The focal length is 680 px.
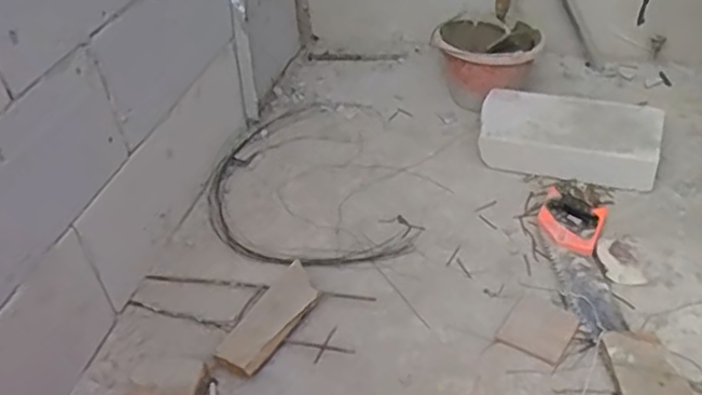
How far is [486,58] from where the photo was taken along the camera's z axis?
1.394m

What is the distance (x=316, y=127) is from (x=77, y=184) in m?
0.590

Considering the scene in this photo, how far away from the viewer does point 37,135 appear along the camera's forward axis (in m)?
0.893

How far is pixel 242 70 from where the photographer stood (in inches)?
55.02

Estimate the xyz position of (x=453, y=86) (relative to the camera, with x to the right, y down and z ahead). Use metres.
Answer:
(0.226, -0.243, 1.482)

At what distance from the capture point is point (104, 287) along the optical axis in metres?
1.072

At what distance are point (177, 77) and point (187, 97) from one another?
1.82 inches

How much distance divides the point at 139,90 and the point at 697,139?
1.063 metres

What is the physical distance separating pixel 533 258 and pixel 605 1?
0.711m

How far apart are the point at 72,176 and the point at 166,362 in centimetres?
29.6

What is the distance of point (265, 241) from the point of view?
4.050ft

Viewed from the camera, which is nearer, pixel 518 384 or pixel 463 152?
pixel 518 384

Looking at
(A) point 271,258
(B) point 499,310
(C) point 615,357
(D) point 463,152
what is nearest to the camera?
(C) point 615,357

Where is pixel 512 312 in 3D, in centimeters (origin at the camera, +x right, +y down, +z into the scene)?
(25.5, 18.1, 104.5)

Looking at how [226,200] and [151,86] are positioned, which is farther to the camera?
[226,200]

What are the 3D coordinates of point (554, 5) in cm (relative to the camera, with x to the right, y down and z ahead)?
(46.9, -44.1, 154.1)

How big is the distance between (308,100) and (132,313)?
2.100 feet

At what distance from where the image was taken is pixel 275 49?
1.563m

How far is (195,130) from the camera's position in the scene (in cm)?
126.6

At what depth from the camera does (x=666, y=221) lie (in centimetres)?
116.0

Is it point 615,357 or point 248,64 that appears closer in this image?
point 615,357

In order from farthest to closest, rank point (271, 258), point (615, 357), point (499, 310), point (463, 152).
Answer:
1. point (463, 152)
2. point (271, 258)
3. point (499, 310)
4. point (615, 357)

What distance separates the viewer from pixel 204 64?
1.255m
